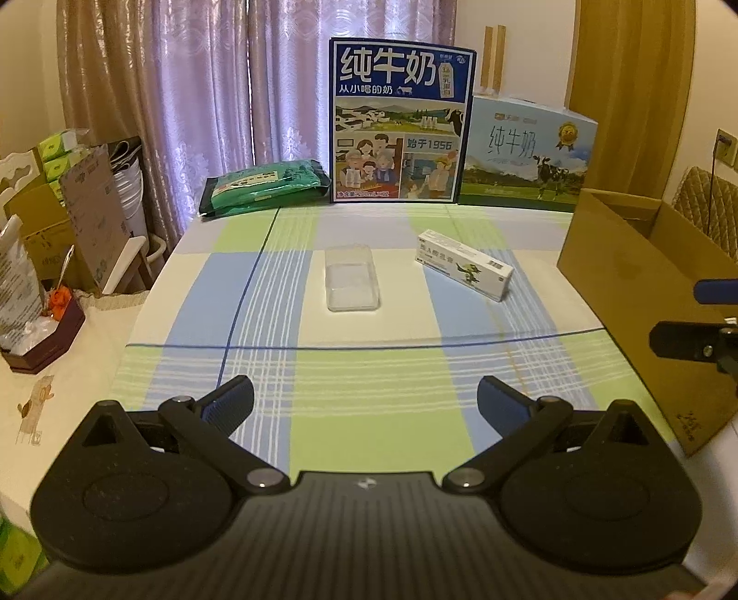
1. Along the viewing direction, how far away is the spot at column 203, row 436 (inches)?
The spot at column 203, row 436 sits about 3 inches away.
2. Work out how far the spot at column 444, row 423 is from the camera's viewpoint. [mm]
Approximately 272 millimeters.
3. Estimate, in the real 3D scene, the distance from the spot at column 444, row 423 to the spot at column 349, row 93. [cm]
Around 46 centimeters.
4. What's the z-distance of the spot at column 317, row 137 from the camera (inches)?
Around 54 inches.
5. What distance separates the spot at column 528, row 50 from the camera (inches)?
I'd say 26 inches.
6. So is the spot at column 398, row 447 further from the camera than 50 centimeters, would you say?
No
